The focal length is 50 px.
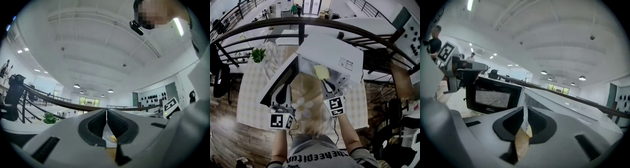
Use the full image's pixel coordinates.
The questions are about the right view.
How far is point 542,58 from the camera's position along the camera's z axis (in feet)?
14.213

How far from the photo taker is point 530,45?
3.212 metres

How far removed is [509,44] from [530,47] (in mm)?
1597

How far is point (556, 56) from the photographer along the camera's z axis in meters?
3.417

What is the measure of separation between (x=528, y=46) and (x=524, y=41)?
577 mm

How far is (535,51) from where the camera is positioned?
12.301 feet

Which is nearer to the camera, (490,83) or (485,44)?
(490,83)

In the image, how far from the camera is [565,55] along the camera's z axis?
2.822 m

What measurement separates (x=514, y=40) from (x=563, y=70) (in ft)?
18.310

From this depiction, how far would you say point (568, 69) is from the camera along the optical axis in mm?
4098

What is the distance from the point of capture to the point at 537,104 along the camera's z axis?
429mm

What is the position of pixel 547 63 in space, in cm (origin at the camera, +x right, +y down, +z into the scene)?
(235.4, -208.5, 484.6)

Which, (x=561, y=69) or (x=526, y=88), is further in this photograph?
(x=561, y=69)

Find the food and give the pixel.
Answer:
(528, 132)

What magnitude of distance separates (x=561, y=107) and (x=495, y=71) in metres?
1.835

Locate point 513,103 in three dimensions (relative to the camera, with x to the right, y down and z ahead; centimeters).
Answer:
(-8.1, 14.4, 32.1)

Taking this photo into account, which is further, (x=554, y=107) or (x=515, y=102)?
(x=515, y=102)

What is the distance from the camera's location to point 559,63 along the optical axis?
13.248ft
